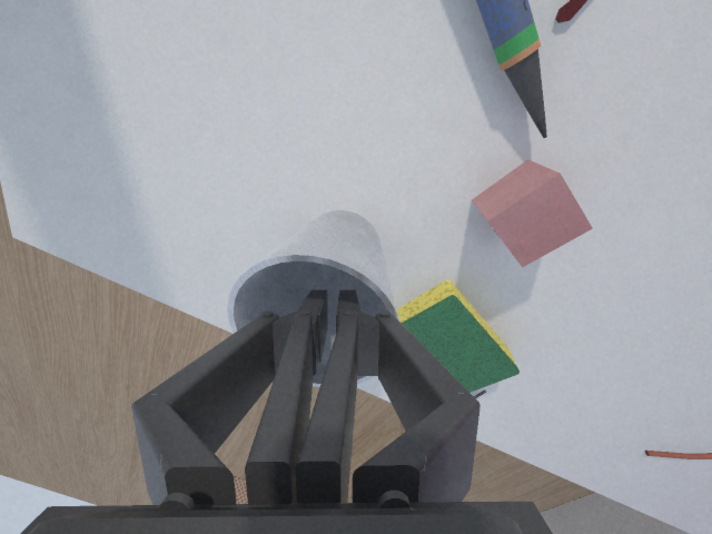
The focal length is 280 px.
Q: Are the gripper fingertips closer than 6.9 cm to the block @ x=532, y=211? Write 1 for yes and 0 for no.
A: 0
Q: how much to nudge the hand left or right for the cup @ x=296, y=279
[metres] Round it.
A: Left by 0.03 m
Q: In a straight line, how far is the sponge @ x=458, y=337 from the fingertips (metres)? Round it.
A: Roughly 0.11 m
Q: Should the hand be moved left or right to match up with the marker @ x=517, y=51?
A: Right
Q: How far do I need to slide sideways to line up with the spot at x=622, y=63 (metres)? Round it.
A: Right by 0.15 m
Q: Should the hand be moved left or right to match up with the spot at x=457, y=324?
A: Right
